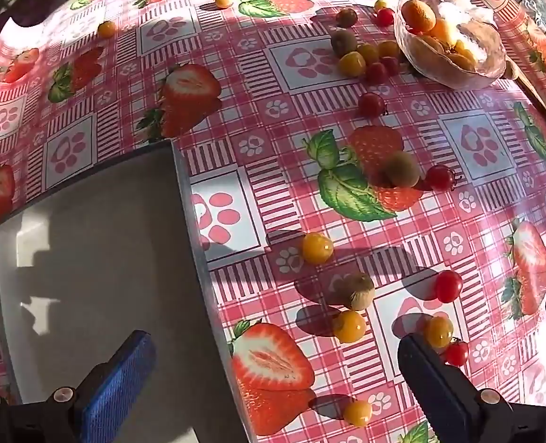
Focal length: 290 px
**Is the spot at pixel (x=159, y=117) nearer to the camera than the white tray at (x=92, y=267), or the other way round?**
The white tray at (x=92, y=267) is nearer the lens.

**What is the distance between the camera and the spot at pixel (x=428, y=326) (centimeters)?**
About 18.0 cm from the camera.

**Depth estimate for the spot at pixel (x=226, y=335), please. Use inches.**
7.6 in from the camera.

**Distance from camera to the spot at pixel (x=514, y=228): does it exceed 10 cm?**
Yes

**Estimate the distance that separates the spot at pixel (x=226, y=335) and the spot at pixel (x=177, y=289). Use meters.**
About 0.049 m, straight-line.

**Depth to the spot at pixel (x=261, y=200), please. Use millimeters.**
217 mm, roughly.

